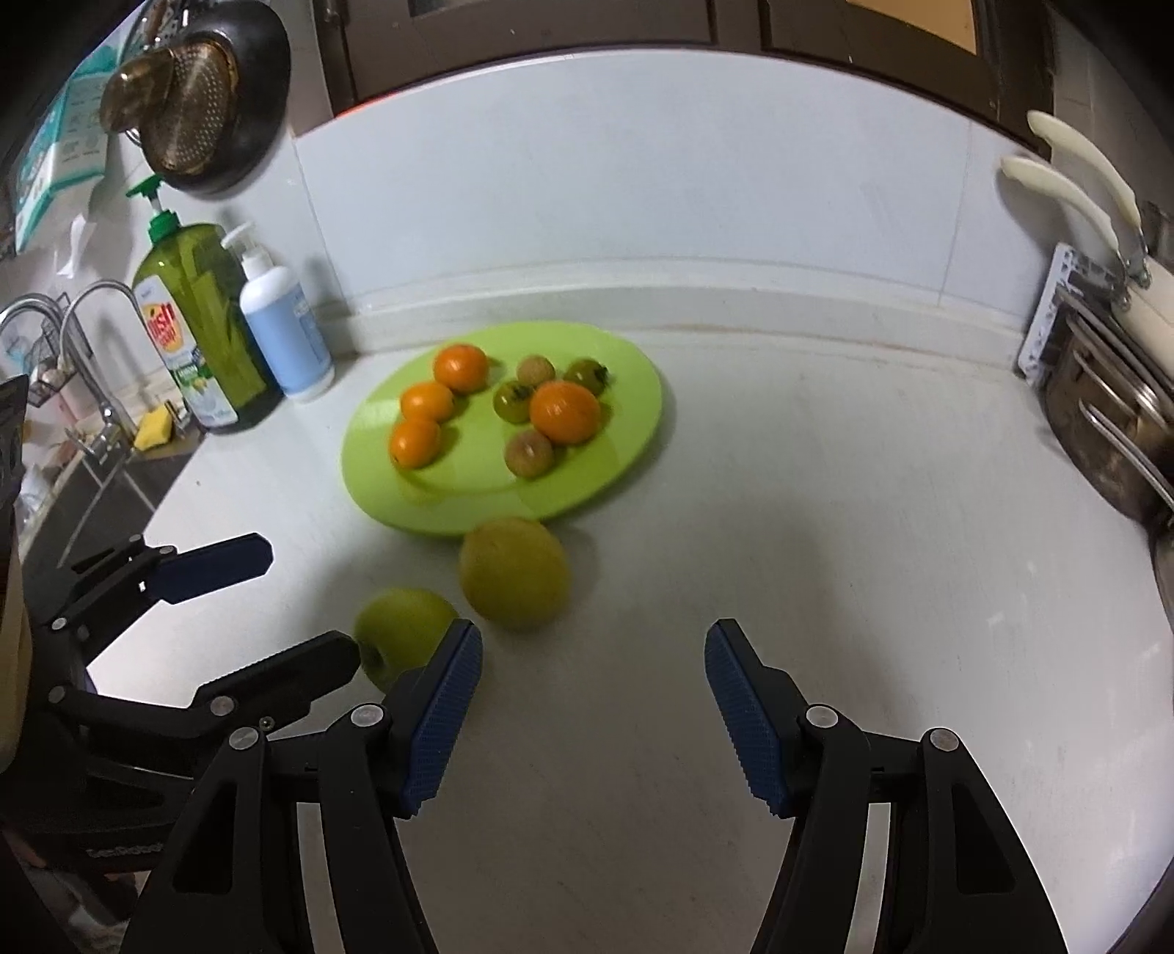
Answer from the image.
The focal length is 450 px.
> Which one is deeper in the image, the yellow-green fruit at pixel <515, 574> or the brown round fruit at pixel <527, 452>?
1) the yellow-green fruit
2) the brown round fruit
2)
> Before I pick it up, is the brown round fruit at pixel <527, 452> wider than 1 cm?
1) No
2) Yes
2)
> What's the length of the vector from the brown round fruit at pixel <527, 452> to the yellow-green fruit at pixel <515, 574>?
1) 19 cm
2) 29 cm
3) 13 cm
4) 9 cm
4)
